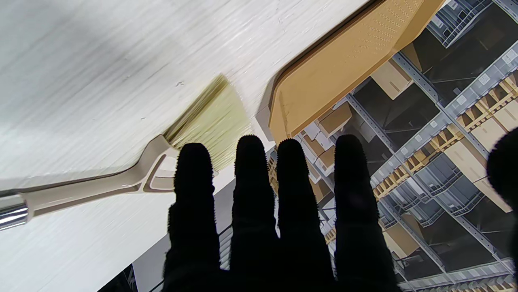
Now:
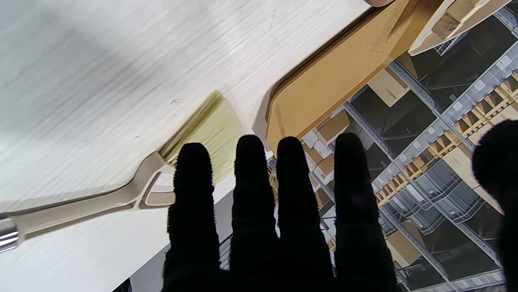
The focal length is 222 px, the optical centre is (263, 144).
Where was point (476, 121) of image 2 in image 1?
[479, 115]
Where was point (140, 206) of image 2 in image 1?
[145, 189]
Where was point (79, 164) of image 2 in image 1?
[86, 143]
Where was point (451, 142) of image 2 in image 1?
[453, 136]
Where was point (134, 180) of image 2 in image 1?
[140, 162]
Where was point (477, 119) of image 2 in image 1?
[481, 113]
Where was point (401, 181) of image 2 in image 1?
[402, 174]
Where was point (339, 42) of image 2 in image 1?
[345, 30]
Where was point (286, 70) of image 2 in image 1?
[291, 57]
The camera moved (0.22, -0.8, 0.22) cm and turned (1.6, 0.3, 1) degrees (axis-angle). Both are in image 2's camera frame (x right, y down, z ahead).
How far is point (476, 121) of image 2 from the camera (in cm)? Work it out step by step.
Match in image 1: (479, 115)
Lens distortion: small
With the camera's turn undone = (479, 115) rotated by (-1.6, -0.3, -1) degrees = (476, 118)
Shift in y = 118 − 121 = -3 px, too small to triangulate
Depth ≈ 53.2 cm
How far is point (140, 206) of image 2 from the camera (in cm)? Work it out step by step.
Match in image 1: (145, 189)
Lens distortion: small
With the camera's turn undone = (145, 189) rotated by (-1.6, -0.3, -1) degrees = (144, 198)
Shift in y = 198 − 206 = -8 px, too small to triangulate
Depth ≈ 21.7 cm
